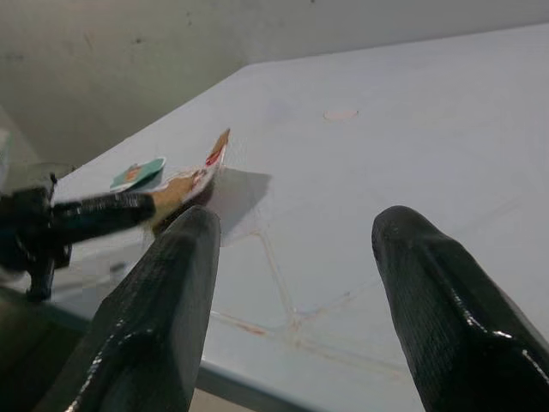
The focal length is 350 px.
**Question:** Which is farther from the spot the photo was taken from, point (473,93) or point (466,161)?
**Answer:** Point (473,93).

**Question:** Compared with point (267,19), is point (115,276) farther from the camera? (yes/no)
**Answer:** No.

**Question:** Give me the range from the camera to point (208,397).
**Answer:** Approximately 0.219 metres.

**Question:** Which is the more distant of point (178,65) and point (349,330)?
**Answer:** Point (178,65).

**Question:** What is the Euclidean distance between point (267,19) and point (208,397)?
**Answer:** Approximately 0.868 metres.

